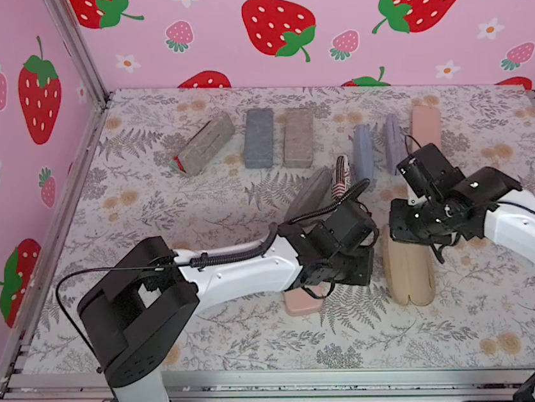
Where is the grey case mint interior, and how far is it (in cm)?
(297, 140), 110.5 cm
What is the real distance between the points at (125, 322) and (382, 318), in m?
0.537
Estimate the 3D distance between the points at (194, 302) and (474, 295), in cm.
63.5
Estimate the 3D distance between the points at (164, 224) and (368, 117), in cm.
55.9
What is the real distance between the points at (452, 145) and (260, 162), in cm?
46.7
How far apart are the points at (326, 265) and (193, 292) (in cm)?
23.8
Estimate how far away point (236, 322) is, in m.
0.867
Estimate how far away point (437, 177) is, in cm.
65.1
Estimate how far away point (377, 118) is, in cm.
118.8
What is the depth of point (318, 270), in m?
0.635
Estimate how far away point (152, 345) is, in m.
0.453
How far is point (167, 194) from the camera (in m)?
1.048
